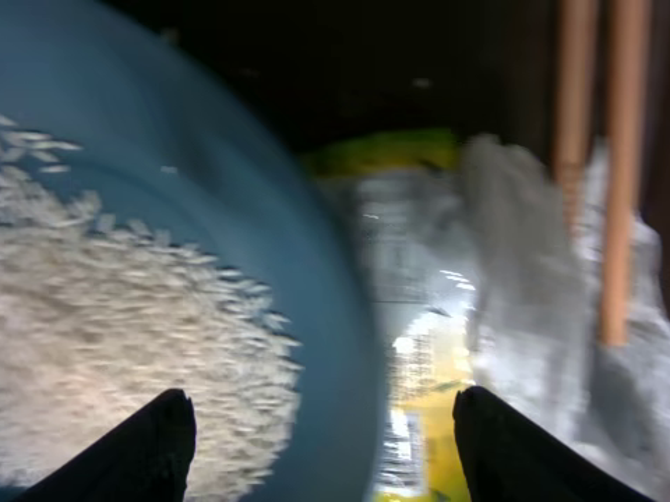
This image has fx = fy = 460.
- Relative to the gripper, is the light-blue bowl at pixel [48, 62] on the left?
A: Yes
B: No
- A
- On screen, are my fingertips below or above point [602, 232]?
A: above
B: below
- B
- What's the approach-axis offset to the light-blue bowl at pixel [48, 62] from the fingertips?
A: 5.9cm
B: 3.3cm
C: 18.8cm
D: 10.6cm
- A
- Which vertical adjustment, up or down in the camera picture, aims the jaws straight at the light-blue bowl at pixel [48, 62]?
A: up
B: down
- A
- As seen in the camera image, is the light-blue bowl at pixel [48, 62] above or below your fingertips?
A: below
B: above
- B
